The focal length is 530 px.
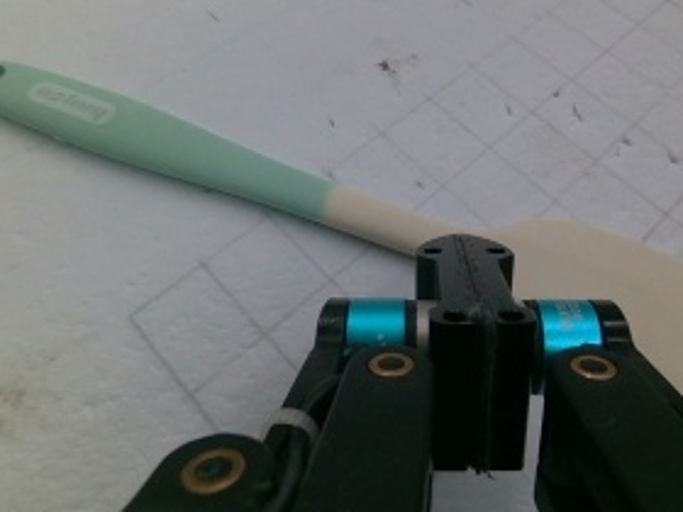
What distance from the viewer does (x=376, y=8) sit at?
17.1 cm

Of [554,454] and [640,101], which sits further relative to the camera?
[640,101]

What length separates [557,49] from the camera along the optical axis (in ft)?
0.529

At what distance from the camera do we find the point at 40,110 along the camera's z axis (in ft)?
0.481

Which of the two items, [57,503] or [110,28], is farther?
[110,28]

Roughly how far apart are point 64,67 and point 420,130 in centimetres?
10.4

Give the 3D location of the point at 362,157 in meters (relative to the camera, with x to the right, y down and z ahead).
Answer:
(0.006, -0.027, 0.144)

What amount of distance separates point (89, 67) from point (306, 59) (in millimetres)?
62

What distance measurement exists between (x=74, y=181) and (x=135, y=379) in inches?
2.22

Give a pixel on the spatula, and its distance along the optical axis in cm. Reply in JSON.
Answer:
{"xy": [257, 184], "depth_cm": 13.6}

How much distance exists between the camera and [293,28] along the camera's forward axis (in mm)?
168

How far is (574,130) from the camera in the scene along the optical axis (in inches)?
5.76

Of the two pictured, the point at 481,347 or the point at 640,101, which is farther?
the point at 640,101

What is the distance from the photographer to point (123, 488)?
110mm

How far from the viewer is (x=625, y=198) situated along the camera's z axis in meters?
0.135

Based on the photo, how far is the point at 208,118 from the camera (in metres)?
0.152

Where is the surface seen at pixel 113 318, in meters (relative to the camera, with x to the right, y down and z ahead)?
(-0.051, 0.014, 0.126)

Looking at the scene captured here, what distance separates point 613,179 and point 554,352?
8.9 cm
